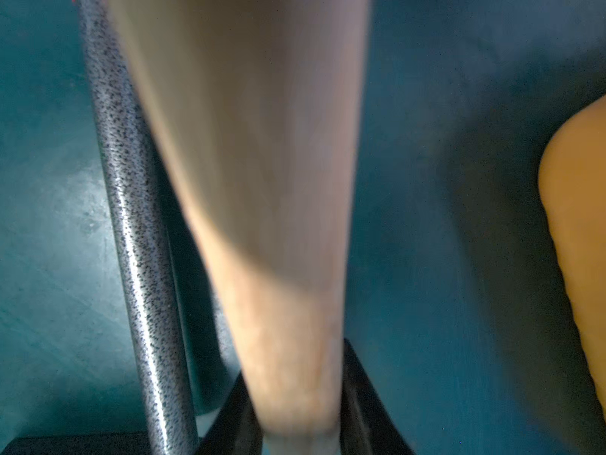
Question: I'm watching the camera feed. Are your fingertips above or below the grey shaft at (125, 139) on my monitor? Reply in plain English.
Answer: In the photo, the fingertips are below the grey shaft at (125, 139).

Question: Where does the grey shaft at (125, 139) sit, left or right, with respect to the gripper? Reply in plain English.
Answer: With the gripper as reference, the grey shaft at (125, 139) sits to the left.

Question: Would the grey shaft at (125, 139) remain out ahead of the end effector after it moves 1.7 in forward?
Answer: Yep

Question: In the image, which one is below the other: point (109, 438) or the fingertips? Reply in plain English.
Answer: In the image, point (109, 438) is below the fingertips.

